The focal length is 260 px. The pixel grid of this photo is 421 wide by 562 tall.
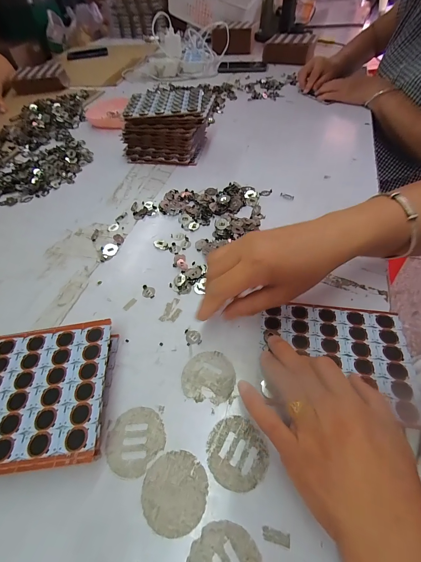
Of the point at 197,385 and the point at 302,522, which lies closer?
the point at 302,522

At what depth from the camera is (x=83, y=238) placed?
16.25 inches

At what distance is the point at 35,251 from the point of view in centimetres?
40.2

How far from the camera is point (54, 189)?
501 mm

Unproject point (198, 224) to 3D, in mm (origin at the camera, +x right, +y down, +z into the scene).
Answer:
(-19, -89, 406)

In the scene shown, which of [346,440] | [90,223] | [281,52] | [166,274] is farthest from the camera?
[281,52]

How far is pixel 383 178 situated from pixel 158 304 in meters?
0.716

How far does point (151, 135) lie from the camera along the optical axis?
50.7 cm

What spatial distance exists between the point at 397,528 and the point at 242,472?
10.7cm

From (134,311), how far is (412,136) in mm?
690

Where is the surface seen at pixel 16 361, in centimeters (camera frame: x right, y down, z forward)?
(-18.9, 7.9, 25.2)

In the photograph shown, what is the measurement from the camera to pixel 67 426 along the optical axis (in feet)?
0.701

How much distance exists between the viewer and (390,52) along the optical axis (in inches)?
26.34

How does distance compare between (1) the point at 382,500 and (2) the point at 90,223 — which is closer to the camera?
(1) the point at 382,500

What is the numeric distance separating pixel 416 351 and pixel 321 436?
1.133 metres

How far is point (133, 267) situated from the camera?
0.362 meters

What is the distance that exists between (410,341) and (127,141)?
123.3cm

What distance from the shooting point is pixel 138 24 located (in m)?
1.281

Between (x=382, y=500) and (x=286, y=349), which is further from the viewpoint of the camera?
(x=286, y=349)

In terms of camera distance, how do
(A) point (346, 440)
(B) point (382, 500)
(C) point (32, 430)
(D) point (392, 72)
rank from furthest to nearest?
(D) point (392, 72) → (C) point (32, 430) → (A) point (346, 440) → (B) point (382, 500)

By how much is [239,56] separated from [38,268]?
1.101 m

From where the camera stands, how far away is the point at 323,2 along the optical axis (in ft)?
6.160

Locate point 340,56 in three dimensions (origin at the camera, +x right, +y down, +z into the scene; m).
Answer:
(0.365, -0.630, 0.725)
